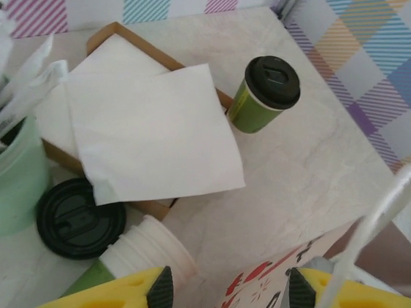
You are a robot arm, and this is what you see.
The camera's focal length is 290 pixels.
### By how much should the gripper move forward to bring its tips level with the pale green cup near [18, 174]? Answer in a sentence.
Along where the gripper points, the separation between its tips and the pale green cup near [18, 174] is 14.2 centimeters.

### By how much should the gripper move forward to bring its tips level with the loose black lid near [77, 218]? Answer in a sentence.
Along where the gripper points, the separation between its tips and the loose black lid near [77, 218] is 20.0 centimeters.

### By how much should the gripper move forward to bring its tips level with the coffee cup near [266, 94]? Answer in a sentence.
Along where the gripper points, the separation between its tips and the coffee cup near [266, 94] is 33.0 centimeters.

### Operator question: is the coffee cup near [266, 94] to the gripper's left in this view?
No

### How much left-right adjustment before the fingers are lined up with the pale green cup near [18, 174]? Answer in a sentence.
Compared with the fingertips, the pale green cup near [18, 174] sits off to the side by 17.4 centimeters left.

